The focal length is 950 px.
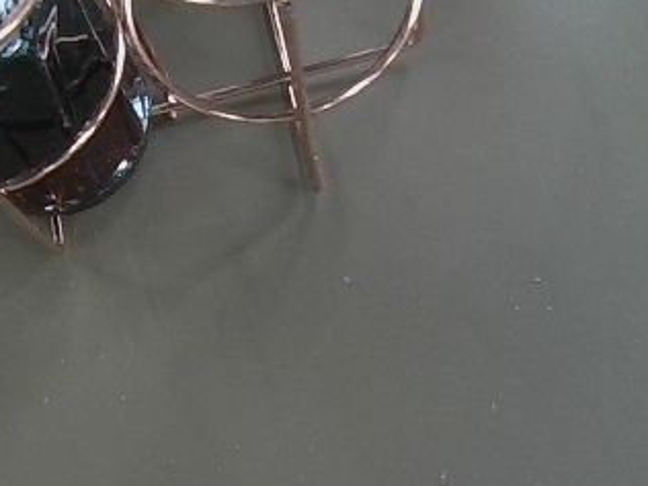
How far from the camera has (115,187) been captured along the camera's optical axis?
1.023 feet

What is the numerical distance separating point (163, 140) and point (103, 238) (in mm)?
40

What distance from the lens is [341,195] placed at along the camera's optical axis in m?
0.32

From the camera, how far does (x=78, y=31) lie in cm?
25.1

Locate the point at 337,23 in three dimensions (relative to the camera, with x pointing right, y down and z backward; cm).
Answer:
(0.4, -7.7, -33.8)

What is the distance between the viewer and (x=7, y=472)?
29.3 cm

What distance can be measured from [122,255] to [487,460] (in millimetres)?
133

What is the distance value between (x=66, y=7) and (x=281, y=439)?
142mm

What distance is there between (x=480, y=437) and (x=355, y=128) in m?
0.11

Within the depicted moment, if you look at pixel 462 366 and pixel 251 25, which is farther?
pixel 251 25

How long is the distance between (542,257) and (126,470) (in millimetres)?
146

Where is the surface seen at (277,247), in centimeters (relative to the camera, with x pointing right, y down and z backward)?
(-1.5, 0.1, -31.3)

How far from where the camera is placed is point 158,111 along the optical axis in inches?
12.91

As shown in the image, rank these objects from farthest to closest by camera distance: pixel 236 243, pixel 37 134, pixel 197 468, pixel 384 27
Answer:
pixel 384 27
pixel 236 243
pixel 197 468
pixel 37 134

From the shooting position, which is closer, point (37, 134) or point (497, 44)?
point (37, 134)

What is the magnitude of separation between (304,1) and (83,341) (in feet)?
0.47

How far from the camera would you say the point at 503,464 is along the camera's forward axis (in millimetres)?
287

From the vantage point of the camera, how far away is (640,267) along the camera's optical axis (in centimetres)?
30.4

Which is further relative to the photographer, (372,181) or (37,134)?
(372,181)

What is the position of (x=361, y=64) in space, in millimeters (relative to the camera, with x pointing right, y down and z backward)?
(13, -62, -332)

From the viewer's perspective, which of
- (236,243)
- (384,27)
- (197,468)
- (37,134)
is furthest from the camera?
(384,27)

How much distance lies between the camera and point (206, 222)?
317 millimetres

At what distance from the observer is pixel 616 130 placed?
1.046ft
